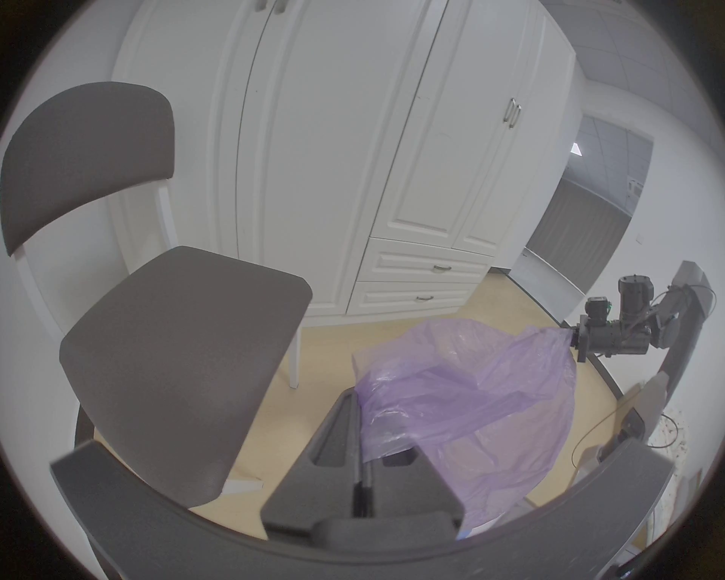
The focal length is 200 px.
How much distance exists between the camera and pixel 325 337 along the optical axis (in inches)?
32.26

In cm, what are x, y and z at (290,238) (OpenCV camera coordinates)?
(-20.9, -15.3, 54.2)

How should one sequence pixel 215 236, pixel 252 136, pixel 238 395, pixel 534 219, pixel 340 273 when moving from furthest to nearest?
pixel 534 219, pixel 340 273, pixel 215 236, pixel 252 136, pixel 238 395

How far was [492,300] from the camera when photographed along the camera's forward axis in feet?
5.039

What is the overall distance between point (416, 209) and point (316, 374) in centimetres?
67.9

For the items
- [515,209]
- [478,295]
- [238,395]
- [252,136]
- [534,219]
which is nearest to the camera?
[238,395]

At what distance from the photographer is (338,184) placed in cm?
48.6

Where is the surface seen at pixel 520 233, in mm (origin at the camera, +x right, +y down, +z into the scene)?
(1871, -673, 1869)

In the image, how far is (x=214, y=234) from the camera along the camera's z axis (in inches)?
17.57

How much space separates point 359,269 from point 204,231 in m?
0.508

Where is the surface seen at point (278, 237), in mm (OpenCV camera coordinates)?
(-240, -153, 526)

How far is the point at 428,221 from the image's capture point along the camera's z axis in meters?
0.665

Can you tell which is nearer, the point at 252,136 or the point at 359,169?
the point at 252,136

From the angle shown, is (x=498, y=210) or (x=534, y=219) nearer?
(x=498, y=210)

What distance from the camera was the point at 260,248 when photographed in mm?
527

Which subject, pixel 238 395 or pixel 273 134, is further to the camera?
pixel 273 134

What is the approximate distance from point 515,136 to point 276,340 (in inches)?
39.77

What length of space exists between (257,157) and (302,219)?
0.662 ft

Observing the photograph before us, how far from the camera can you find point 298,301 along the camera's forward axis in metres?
0.333

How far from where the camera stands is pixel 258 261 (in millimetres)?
551

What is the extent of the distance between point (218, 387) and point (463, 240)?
3.026 feet

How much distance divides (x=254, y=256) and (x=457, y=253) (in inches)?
31.79

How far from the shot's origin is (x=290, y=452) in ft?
1.456
